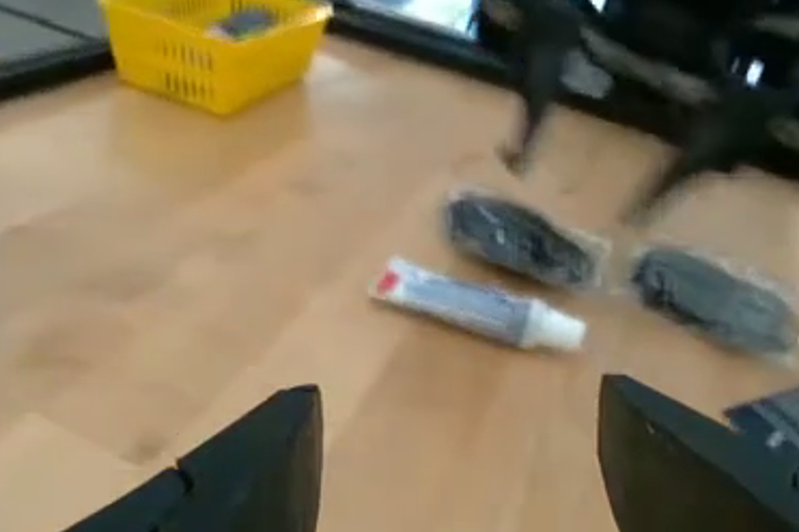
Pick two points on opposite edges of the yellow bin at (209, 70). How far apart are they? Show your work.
Actual span ≈ 15.6 cm
Edge pixels: (101, 7), (305, 68)
Span in pixels = √((305 - 101)² + (68 - 7)²) = 213 px
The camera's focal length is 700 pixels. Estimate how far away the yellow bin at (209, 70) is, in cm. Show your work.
Depth = focal length × actual span / span in pixels = 700 × 15.6 / 213 = 51.3 cm
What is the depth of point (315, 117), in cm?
51.6
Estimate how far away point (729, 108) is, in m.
0.285
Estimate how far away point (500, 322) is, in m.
0.317
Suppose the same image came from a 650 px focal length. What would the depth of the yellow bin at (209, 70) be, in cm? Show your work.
Depth = focal length × actual span / span in pixels = 650 × 15.6 / 213 = 47.6 cm
